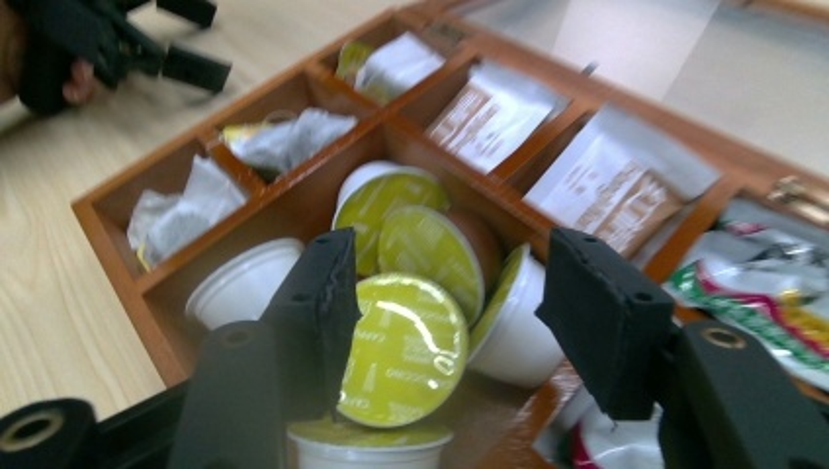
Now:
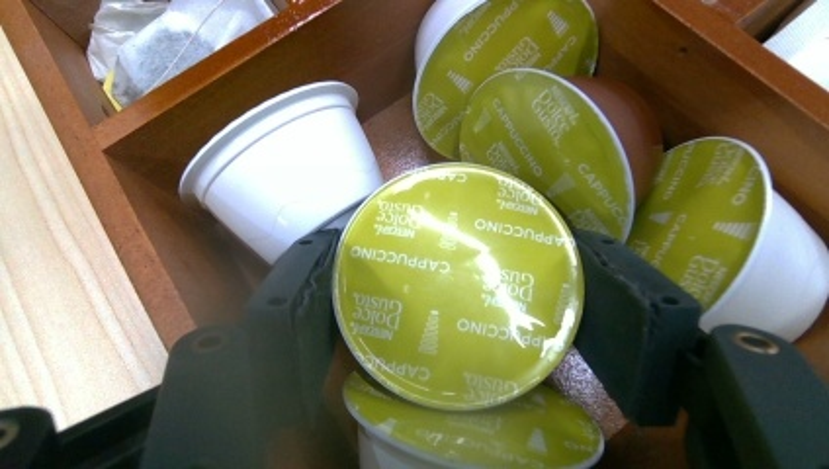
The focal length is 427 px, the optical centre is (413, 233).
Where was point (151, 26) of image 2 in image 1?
[169, 213]
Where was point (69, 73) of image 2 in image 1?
[119, 249]
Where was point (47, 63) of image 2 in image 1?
[108, 245]
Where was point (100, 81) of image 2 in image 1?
[135, 250]
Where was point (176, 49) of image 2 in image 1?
[185, 226]
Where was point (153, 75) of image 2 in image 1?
[170, 243]
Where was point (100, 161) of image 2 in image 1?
[140, 300]
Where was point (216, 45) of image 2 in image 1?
[210, 222]
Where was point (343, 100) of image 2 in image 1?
[292, 249]
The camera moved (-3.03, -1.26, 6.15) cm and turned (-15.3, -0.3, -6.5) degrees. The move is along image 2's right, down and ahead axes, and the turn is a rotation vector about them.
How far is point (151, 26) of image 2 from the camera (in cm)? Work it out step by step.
In image 1: (169, 213)
Lens distortion: small
Corrected for the turn = (169, 213) rotated by (15.3, 0.3, 6.5) degrees = (168, 65)
Shift in y = 65 - 26 = 39 px
Pixels from centre = 65 - 233 = -168 px
Depth = (focal length * move down - pixels from centre * move ahead) / shift = (427 * (-1.26) - (-168) * 6.15) / 39 = (-538.02 - (-1033.2)) / 39 = 495.18 / 39 = 12.7 cm
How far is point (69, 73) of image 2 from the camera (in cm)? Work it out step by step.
In image 1: (119, 249)
Lens distortion: small
Corrected for the turn = (119, 249) rotated by (15.3, 0.3, 6.5) degrees = (118, 99)
Shift in x = 118 - 69 = 49 px
Pixels from centre = 118 - 413 = -295 px
Depth = (focal length * move right - pixels from centre * move ahead) / shift = (427 * (-3.03) - (-295) * 6.15) / 49 = (-1293.81 - (-1814.25)) / 49 = 520.44 / 49 = 10.6 cm
